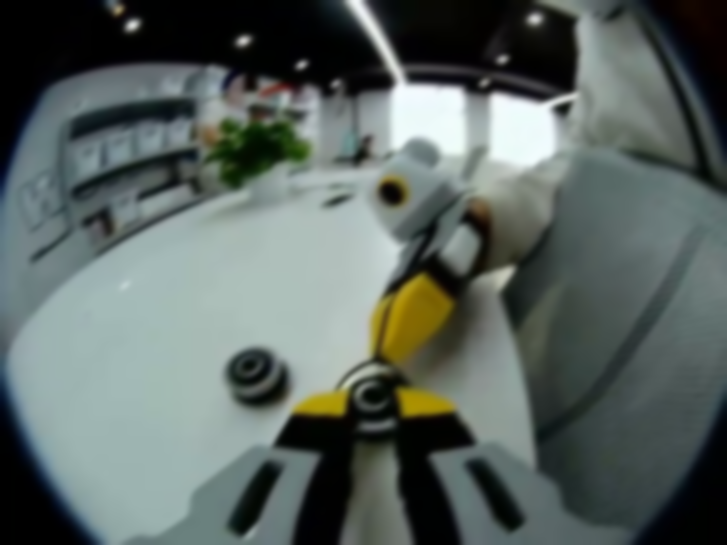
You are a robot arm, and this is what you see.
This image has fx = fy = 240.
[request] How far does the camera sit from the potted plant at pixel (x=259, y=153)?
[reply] The depth is 2.0 feet.
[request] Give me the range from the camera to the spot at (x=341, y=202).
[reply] Around 2.0 feet.
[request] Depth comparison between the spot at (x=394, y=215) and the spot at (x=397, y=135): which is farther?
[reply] the spot at (x=397, y=135)
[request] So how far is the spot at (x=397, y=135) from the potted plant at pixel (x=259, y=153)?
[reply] It's about 16.1 feet.
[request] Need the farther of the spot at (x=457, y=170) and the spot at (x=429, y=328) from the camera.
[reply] The spot at (x=457, y=170), I'd say.
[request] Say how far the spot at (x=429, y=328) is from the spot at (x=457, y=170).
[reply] My estimate is 17.8 feet.
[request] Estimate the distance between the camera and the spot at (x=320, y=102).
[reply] About 13.9 feet from the camera.
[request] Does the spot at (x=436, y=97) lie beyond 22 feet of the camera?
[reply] No.
